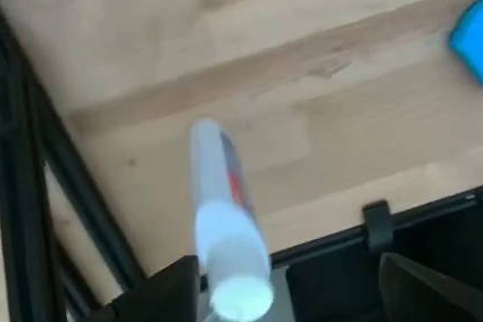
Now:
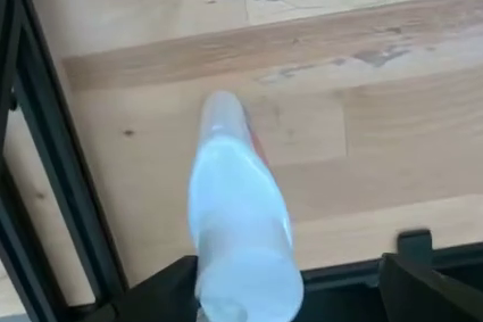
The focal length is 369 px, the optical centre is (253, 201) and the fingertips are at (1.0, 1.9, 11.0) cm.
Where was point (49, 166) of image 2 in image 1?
[74, 201]
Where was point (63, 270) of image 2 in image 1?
[93, 277]
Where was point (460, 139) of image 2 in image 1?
[401, 125]
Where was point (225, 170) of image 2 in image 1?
[217, 220]
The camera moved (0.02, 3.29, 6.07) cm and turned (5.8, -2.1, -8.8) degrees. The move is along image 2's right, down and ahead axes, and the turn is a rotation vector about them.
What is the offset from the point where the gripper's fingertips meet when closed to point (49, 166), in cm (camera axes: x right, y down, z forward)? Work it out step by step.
In image 1: (74, 201)
Lens distortion: small
Corrected for the turn = (74, 201) rotated by (-5.8, 2.1, 8.8) degrees = (89, 212)
Disparity in y = 212 − 166 = 46 px
Pixels from centre = 212 − 201 = 11 px
Depth = (focal length × move down − pixels from centre × move ahead) / disparity = (369 × 3.29 − 11 × 6.07) / 46 = (1214.01 − 66.77) / 46 = 1147.24 / 46 = 24.9 cm
Right of the camera = (x − centre x) × depth / focal length = (49 − 253) × 24.9 / 369 = -13.8 cm
Down from the camera = (y − centre y) × depth / focal length = (166 − 201) × 24.9 / 369 = -2.4 cm
Offset = (right, down, depth) − fingertips = (-13.8, -2.4, 24.9) − (1.0, 1.9, 11.0) = (-14.8, -4.3, 13.9) cm
Between the fingers? no
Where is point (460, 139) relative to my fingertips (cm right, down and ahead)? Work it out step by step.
In image 1: (401, 125)
Lens distortion: small
Corrected for the turn = (401, 125) rotated by (-5.8, 2.1, 8.8) degrees = (422, 187)
Disparity in y = 187 − 139 = 48 px
Pixels from centre = 187 − 201 = -14 px
Depth = (focal length × move down − pixels from centre × move ahead) / disparity = (369 × 3.29 − (-14) × 6.07) / 48 = (1214.01 − (-84.98)) / 48 = 1298.99 / 48 = 27.1 cm
Right of the camera ≈ 15.4 cm
Down from the camera ≈ -4.6 cm
Offset = (right, down, depth) − fingertips = (15.4, -4.6, 27.1) − (1.0, 1.9, 11.0) = (14.4, -6.5, 16.1) cm
Between the fingers? no
